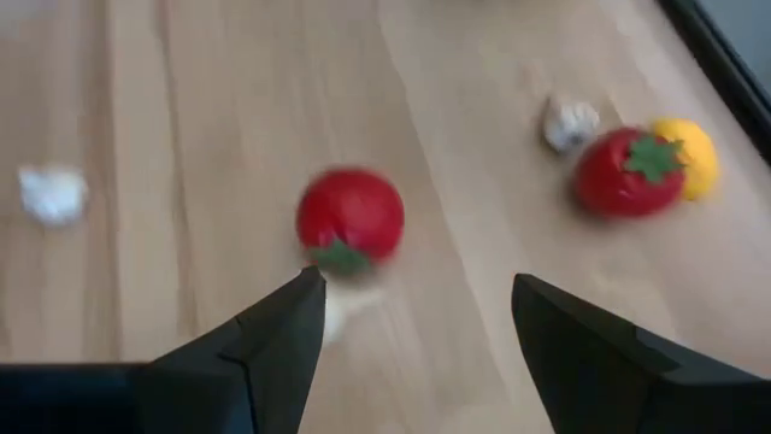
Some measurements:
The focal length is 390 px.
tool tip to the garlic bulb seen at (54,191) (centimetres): 28.0
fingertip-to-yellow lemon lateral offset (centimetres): right 21.4
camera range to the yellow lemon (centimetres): 29.9
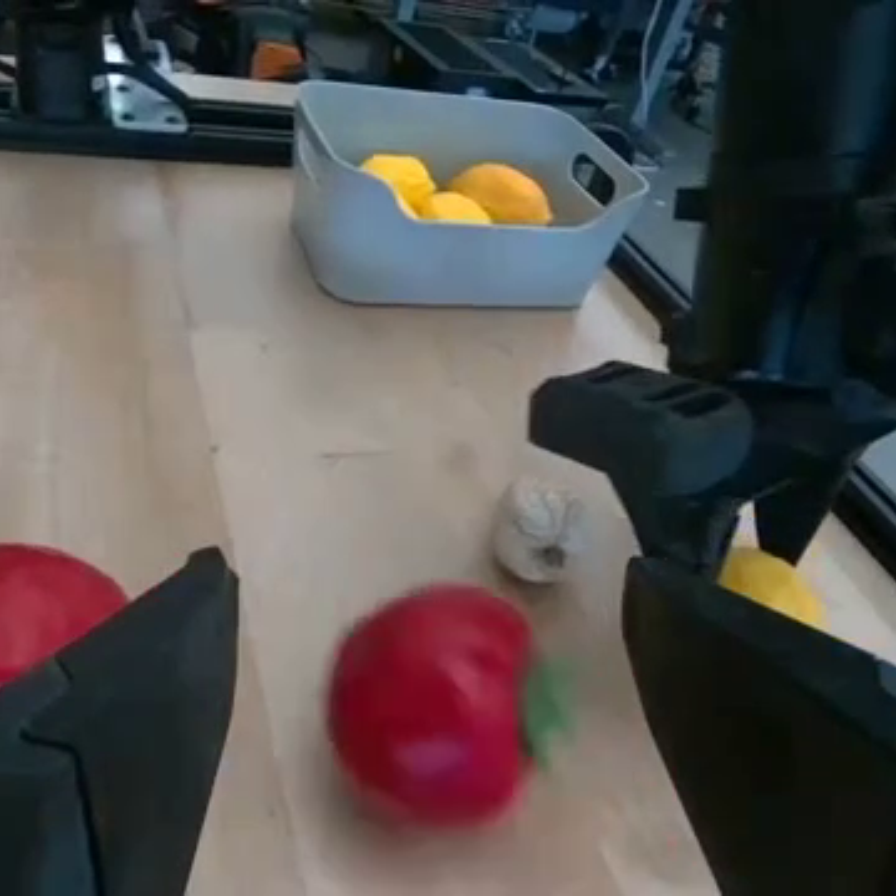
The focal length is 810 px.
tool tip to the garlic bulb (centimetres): 20.8
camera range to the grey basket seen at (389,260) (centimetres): 44.5
